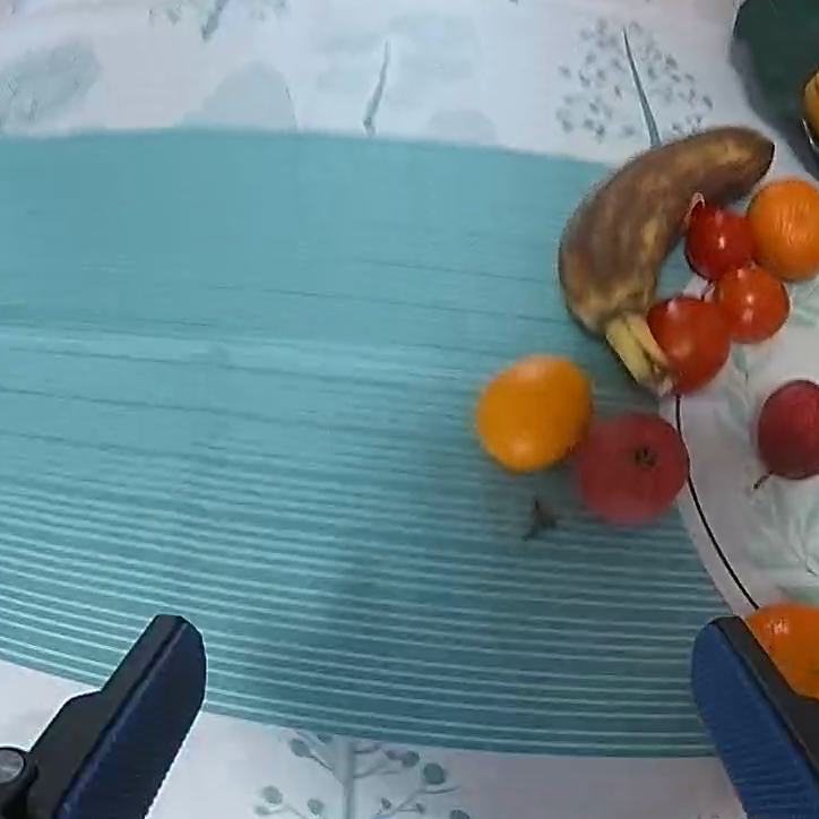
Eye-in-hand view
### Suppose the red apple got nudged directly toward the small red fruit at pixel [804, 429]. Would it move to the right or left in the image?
right

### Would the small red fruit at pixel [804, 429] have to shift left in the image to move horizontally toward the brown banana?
yes

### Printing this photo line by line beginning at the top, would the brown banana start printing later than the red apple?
no

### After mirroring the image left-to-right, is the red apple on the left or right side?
left

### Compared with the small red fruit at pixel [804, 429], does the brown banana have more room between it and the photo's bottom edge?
yes

